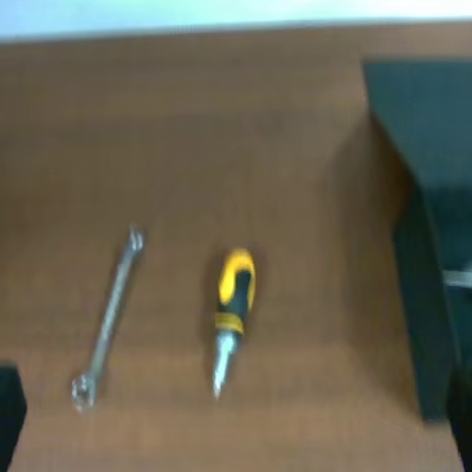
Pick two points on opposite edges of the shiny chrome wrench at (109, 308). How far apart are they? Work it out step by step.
Actual size ≈ 17.0 cm
Edge pixels: (78, 410), (135, 227)
Size in the image = √((135 − 78)² + (410 − 227)²) = 192 px
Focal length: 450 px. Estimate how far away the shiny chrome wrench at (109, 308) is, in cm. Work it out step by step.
Distance = focal length × actual size / size in the image = 450 × 17.0 / 192 = 39.8 cm
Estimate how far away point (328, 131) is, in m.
0.503
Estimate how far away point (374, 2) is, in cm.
56.9
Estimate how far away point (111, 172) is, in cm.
48.1
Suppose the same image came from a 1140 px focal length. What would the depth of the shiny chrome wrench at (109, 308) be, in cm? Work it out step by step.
Distance = focal length × actual size / size in the image = 1140 × 17.0 / 192 = 100.9 cm
